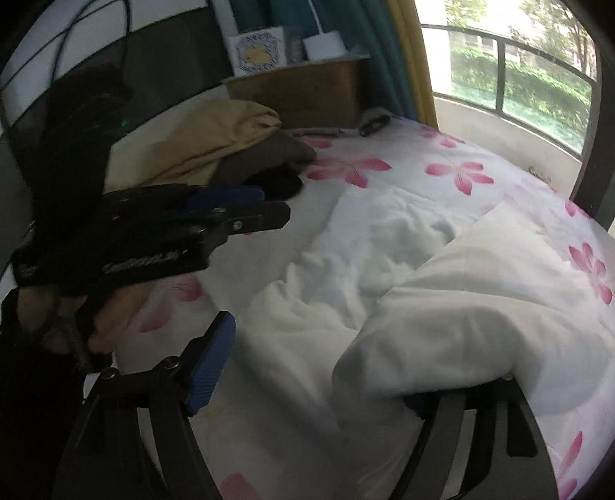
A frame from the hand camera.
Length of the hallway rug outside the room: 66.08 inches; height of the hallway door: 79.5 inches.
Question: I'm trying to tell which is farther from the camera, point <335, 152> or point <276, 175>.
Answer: point <335, 152>

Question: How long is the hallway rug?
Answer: The hallway rug is 66.08 inches long.

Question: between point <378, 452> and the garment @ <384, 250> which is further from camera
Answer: the garment @ <384, 250>

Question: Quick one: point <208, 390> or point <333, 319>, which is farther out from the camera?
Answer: point <333, 319>

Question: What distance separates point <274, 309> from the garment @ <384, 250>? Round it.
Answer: 0.11m

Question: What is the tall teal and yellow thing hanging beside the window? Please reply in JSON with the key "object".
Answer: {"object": "curtain"}

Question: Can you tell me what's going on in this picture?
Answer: A gripper at the bottom of the view is holding white fabric over a flower-patterned sheet, while a hand on the left holds another black gripper device, with a window and curtains behind.

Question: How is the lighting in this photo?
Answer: Dim indoors, bright at the window

